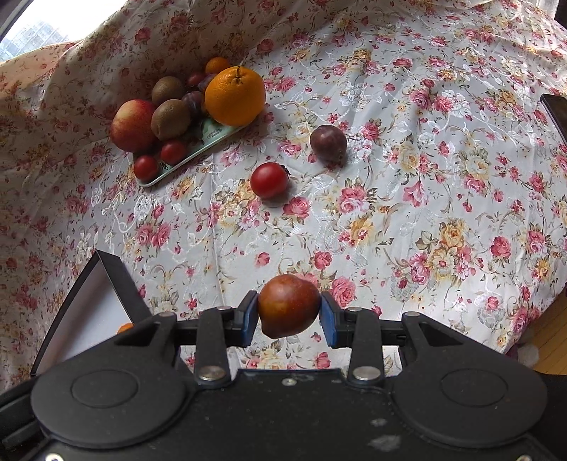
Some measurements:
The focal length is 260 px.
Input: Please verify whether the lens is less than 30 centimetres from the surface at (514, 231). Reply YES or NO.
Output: YES
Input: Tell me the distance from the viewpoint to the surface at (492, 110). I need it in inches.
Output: 8.9 inches
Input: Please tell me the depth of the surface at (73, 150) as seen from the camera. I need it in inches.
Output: 11.9 inches
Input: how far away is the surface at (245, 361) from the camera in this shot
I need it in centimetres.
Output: 21.6 centimetres
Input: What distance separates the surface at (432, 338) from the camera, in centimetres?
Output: 7.4 centimetres
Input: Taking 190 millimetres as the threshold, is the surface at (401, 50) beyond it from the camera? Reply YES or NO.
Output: YES
